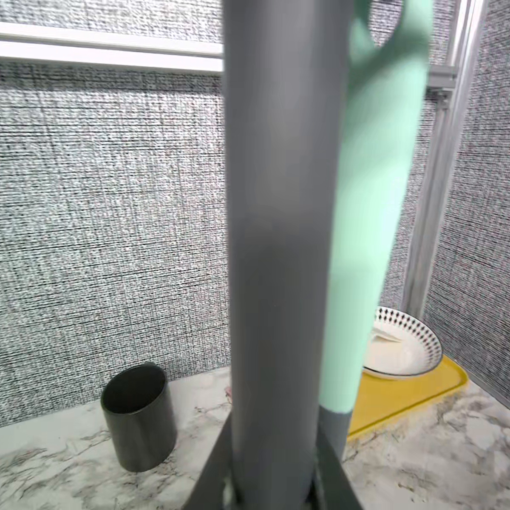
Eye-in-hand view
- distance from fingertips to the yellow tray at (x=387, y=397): 0.42 m
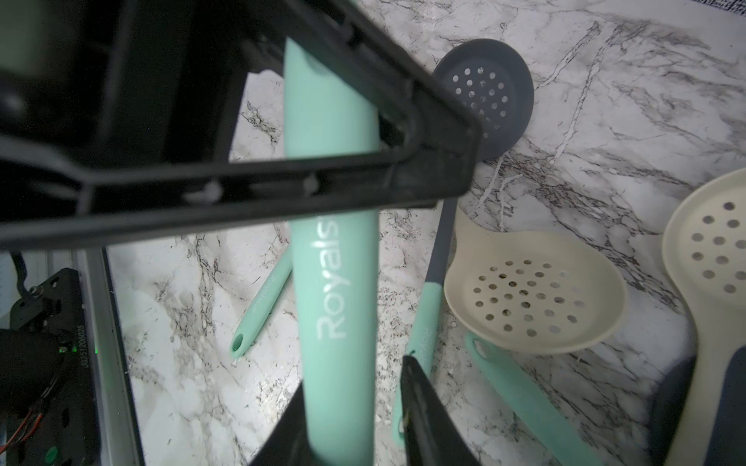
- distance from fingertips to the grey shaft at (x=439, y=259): 0.13 m
